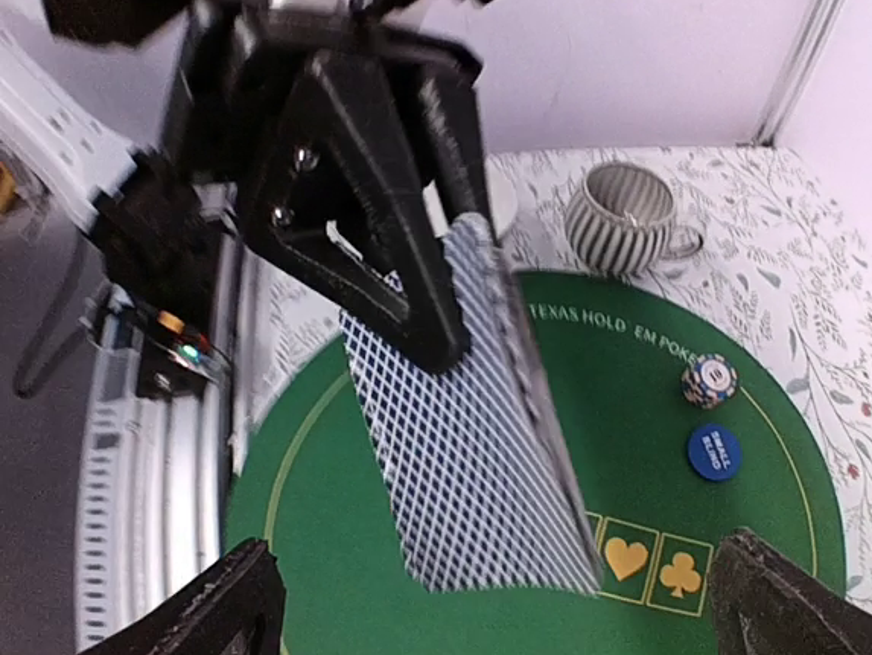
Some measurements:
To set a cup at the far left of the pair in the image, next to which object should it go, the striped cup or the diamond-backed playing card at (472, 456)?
the diamond-backed playing card
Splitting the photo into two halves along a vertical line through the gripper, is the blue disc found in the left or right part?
right
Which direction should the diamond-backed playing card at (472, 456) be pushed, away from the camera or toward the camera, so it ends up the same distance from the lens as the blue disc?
away from the camera
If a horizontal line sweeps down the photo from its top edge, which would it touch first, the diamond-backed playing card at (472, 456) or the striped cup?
the striped cup
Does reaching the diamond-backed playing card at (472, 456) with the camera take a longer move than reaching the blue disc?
no
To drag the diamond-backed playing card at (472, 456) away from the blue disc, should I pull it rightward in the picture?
no
